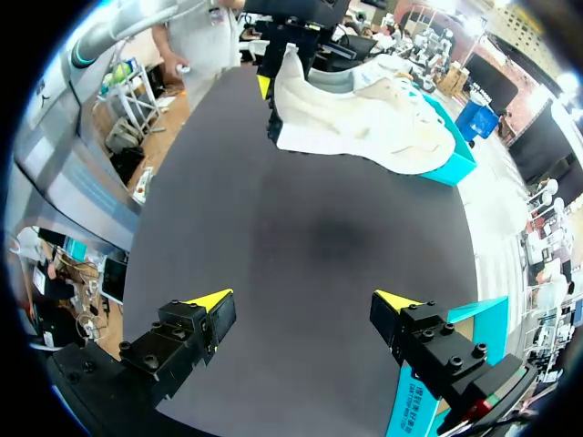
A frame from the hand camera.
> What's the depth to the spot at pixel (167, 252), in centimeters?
33.2
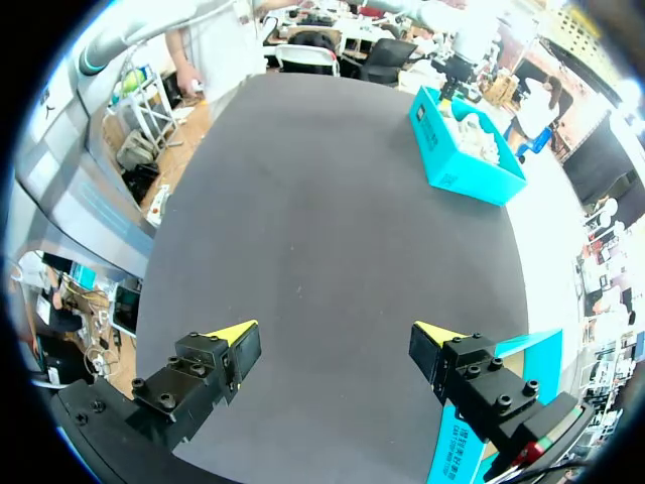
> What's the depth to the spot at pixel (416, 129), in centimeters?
57.1
